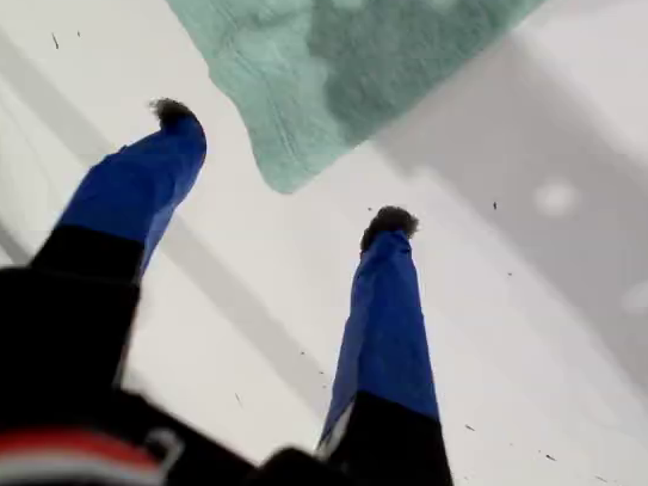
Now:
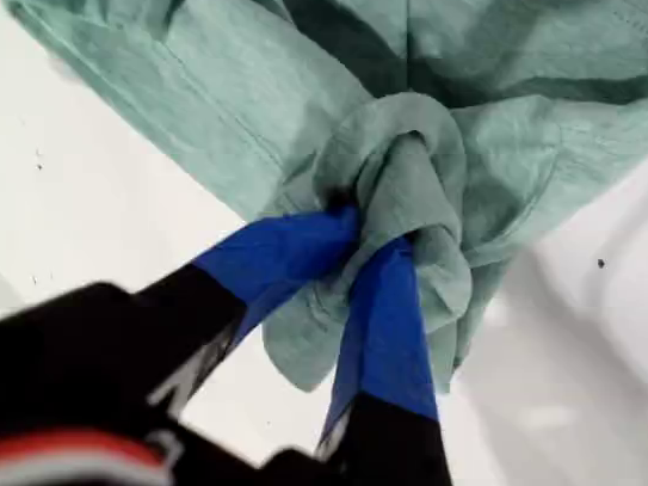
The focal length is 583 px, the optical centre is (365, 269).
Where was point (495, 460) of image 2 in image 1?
out of view
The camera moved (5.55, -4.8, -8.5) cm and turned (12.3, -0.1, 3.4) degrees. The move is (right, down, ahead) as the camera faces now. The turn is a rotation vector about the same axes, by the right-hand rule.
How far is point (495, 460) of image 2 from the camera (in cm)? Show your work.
Match in image 1: out of view, so can't triangulate
Depth: about 25.4 cm
